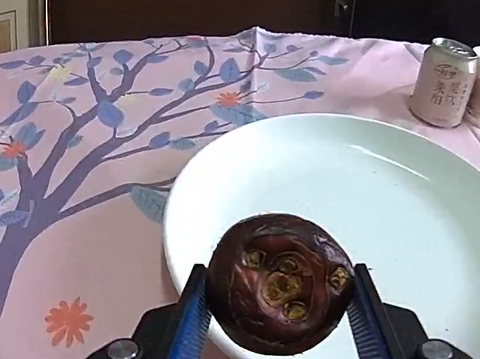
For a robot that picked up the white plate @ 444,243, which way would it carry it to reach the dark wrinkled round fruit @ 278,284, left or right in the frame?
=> Left.
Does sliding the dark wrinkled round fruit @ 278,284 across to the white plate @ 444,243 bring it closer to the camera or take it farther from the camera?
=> Farther.
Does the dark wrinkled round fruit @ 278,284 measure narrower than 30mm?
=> No.
